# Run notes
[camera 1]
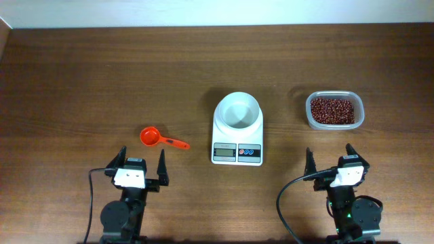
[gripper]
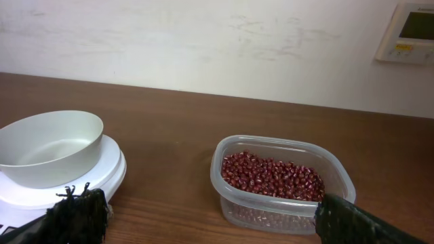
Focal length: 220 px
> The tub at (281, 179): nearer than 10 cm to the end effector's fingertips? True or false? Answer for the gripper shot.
False.
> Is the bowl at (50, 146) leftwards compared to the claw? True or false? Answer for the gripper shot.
True.
